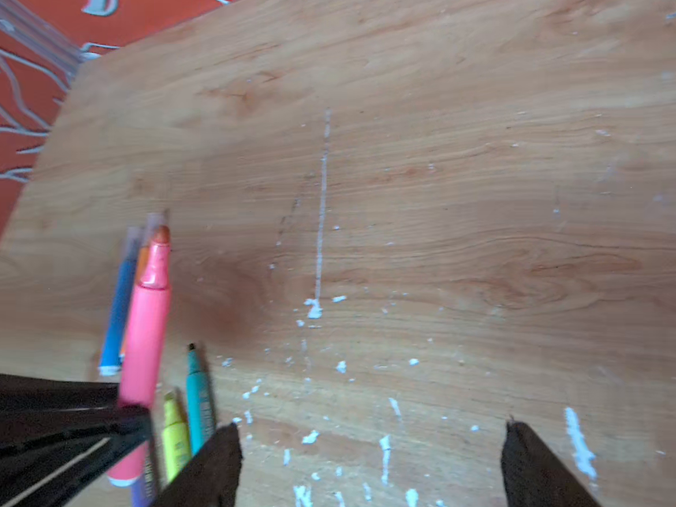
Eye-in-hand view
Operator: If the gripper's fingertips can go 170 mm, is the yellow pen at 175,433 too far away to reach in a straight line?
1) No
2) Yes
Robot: 2
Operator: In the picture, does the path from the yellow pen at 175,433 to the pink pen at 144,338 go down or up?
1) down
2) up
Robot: 2
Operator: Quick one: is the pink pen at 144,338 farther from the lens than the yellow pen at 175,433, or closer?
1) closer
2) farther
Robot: 1
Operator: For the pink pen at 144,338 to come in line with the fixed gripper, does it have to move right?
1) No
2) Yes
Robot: 2
